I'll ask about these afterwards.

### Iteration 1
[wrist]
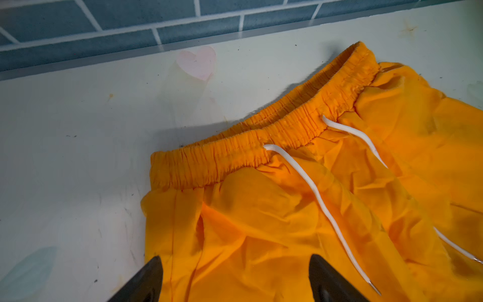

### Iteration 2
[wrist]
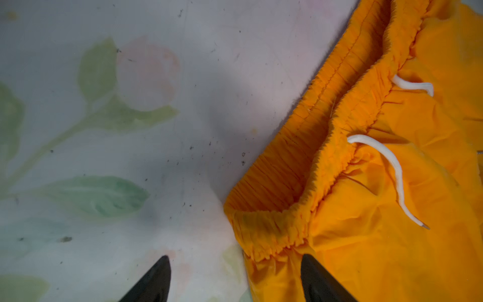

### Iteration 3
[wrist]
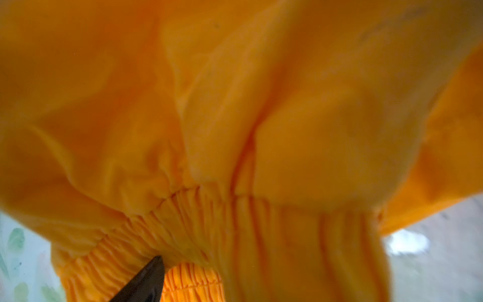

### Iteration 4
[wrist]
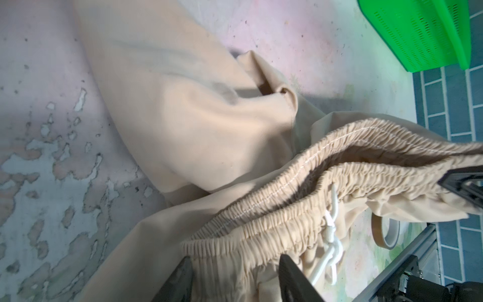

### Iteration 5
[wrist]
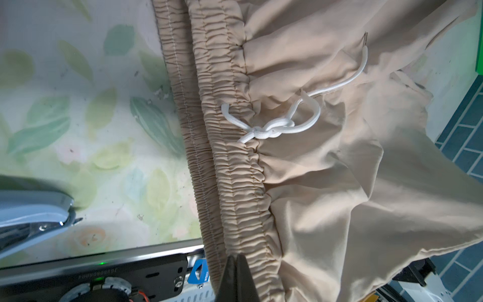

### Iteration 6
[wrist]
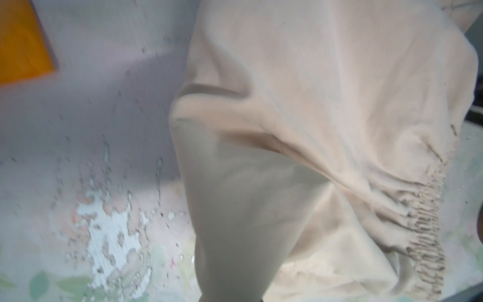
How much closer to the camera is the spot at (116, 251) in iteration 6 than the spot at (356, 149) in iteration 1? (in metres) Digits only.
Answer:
0.037
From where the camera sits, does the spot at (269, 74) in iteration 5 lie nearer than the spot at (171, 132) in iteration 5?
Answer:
yes
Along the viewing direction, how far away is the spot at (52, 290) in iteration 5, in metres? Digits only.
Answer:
0.166
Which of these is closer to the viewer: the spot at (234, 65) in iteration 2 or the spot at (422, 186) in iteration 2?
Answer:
spot at (234, 65) in iteration 2
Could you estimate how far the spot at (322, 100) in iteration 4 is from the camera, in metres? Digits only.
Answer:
0.271
